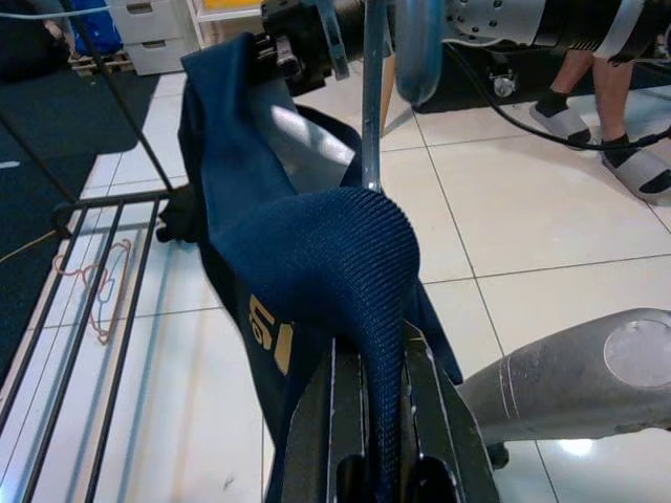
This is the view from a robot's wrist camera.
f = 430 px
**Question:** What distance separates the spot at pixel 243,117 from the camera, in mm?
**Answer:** Approximately 294 mm.

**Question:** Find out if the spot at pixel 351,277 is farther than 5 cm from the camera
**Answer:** yes

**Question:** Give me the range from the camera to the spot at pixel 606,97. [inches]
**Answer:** About 48.4 in from the camera.

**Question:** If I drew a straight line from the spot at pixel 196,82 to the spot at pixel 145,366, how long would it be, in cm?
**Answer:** 89.9 cm

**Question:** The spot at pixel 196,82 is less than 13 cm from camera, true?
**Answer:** no

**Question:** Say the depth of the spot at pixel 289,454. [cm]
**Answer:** I'd estimate 6.6 cm.

